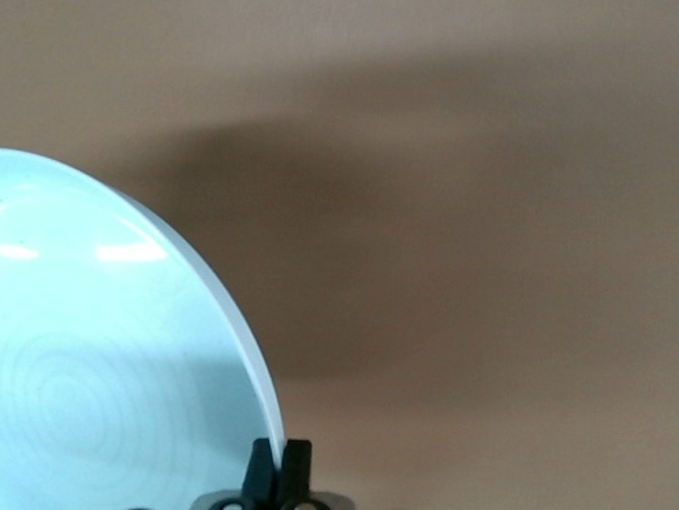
Give a pixel on the plate, and its distance along the optical axis in inches. Return JSON. -> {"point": [58, 375], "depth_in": 6.8}
